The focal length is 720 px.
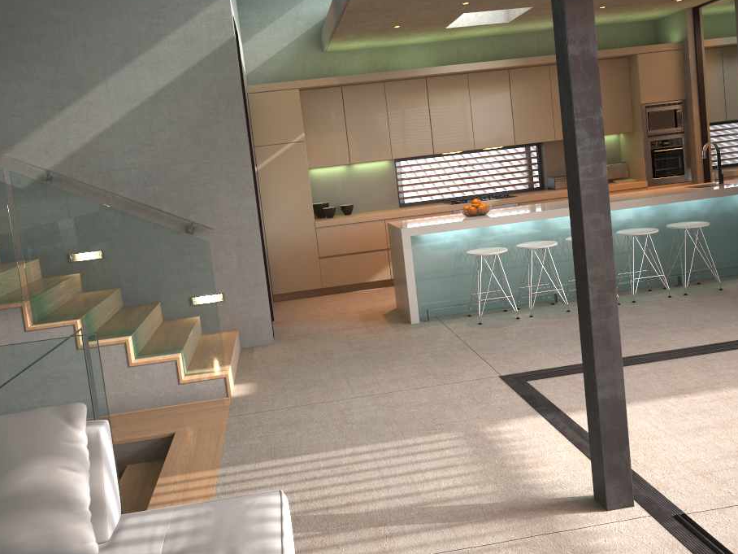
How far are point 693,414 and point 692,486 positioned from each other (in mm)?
871

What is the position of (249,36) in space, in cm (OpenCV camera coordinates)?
(-147, -298, 869)

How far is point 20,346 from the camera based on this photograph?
2.96m

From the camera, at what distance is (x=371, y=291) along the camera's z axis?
8.60m

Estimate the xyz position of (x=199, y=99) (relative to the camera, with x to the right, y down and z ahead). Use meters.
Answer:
(-1.49, -1.55, 6.19)

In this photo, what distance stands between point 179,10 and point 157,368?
3.11m

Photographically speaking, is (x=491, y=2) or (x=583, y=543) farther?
(x=491, y=2)

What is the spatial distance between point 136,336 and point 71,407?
276cm

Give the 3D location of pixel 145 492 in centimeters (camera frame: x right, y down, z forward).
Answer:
(-128, 122, 417)

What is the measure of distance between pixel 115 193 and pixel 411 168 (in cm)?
425

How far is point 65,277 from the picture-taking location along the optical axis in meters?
4.98

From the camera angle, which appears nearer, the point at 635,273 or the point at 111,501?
the point at 111,501

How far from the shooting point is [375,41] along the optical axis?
8.46m

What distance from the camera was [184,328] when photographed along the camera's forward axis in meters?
5.15

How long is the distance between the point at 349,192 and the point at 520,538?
6596mm

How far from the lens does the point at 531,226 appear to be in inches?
273

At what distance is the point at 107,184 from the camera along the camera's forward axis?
6197 millimetres

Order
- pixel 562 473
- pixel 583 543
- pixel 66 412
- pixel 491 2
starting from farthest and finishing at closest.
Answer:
pixel 491 2 > pixel 562 473 > pixel 583 543 > pixel 66 412

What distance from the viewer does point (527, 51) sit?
361 inches

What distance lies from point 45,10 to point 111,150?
4.20ft

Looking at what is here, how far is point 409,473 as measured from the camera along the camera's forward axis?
3.65 m

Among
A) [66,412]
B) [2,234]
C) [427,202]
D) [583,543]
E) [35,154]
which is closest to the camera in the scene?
[66,412]

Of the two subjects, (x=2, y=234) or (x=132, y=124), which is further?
(x=132, y=124)
